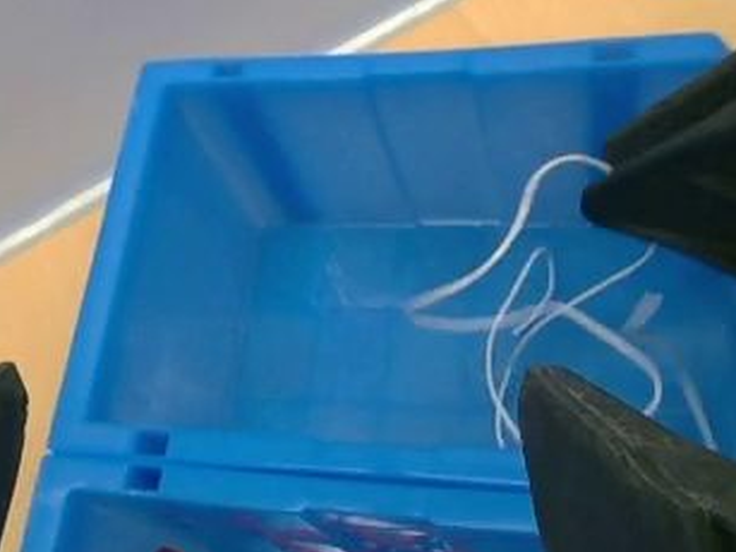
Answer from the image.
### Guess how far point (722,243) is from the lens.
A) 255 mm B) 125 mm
A

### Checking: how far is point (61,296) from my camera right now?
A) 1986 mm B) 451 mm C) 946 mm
B

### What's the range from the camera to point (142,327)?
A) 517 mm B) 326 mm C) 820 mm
B

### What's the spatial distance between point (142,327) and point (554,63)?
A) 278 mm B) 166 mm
B

